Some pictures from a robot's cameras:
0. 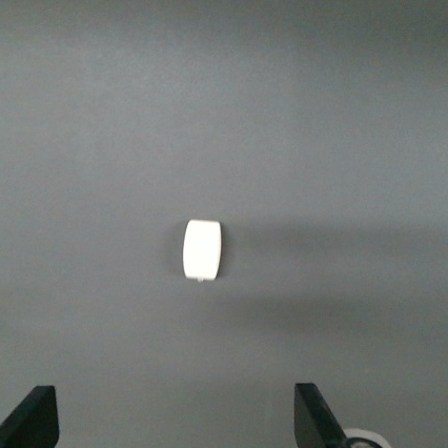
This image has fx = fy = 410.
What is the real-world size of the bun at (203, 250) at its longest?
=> 6.4 centimeters
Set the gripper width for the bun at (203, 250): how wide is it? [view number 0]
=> 4.0 centimeters
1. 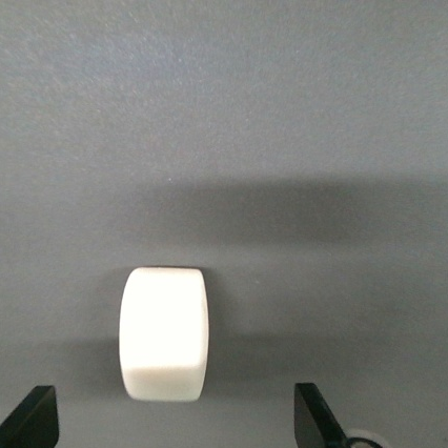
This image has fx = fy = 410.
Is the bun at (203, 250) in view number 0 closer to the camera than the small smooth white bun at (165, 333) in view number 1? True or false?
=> False
